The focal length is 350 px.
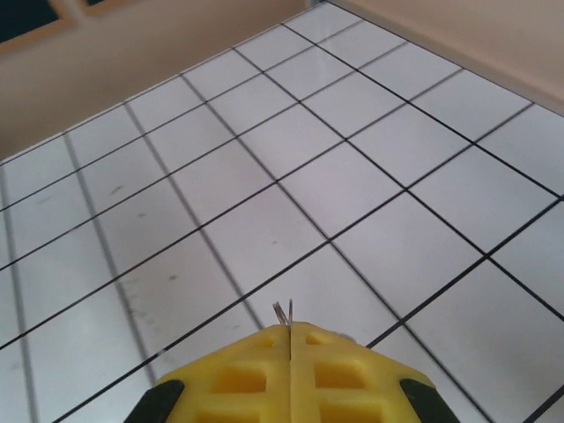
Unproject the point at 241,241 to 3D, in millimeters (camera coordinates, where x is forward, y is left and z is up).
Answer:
(361, 41, -28)

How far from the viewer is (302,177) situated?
1.303ft

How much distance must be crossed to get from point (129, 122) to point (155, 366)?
364 mm

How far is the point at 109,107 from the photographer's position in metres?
0.553

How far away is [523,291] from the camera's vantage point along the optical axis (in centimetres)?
28.6

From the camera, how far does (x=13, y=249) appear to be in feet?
1.336

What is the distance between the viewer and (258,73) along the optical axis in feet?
1.747

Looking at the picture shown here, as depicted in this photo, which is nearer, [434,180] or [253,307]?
[253,307]

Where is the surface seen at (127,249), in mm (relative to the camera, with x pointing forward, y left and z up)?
(380, 169, -38)

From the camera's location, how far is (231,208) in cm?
39.0

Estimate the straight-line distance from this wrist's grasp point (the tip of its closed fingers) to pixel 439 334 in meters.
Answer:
0.232

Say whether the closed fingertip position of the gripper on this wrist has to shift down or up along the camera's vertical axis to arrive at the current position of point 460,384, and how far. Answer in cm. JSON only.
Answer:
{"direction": "down", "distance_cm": 9.1}

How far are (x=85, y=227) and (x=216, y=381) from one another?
40.6 centimetres

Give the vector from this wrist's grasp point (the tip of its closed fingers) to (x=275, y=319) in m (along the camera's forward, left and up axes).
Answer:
(0.215, 0.008, -0.058)

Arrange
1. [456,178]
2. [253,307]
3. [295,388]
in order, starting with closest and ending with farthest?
[295,388]
[253,307]
[456,178]

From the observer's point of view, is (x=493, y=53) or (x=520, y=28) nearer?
(x=520, y=28)

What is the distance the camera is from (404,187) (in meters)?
0.366

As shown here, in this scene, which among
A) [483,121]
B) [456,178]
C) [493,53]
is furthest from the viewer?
[493,53]

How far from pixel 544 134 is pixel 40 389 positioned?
55.9 centimetres

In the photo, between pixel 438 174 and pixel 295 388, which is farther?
pixel 438 174

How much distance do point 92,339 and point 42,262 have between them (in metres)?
0.129

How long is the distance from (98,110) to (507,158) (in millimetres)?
574

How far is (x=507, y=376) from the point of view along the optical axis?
25.4cm

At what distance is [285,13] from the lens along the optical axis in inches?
26.69

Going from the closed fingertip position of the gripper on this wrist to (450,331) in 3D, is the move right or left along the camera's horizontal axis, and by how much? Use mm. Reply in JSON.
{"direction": "right", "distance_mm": 134}

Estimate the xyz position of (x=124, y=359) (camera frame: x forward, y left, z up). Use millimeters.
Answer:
(310, 141, -129)

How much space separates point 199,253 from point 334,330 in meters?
0.157
